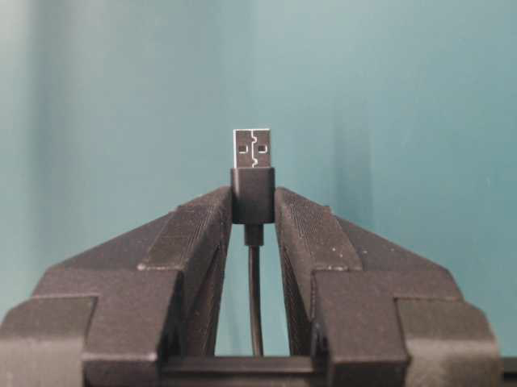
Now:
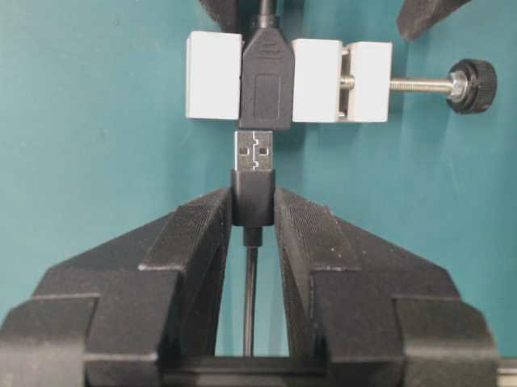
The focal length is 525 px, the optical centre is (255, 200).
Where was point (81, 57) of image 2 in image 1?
out of view
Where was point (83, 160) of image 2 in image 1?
out of view
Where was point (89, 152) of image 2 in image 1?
out of view
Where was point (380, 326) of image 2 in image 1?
on the gripper
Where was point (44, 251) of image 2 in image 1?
[189, 34]
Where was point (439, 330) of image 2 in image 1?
on the gripper
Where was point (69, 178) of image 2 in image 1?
out of view
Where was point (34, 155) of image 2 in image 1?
out of view
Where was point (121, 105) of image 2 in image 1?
out of view
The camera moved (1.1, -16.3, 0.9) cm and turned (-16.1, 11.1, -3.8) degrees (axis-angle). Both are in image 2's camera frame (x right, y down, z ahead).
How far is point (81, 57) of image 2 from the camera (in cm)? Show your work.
Match in image 1: out of view, so can't triangulate
Depth by eye ≈ 18.5 cm
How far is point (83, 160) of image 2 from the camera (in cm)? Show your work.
Match in image 1: out of view, so can't triangulate
Depth by eye ≈ 19.0 cm
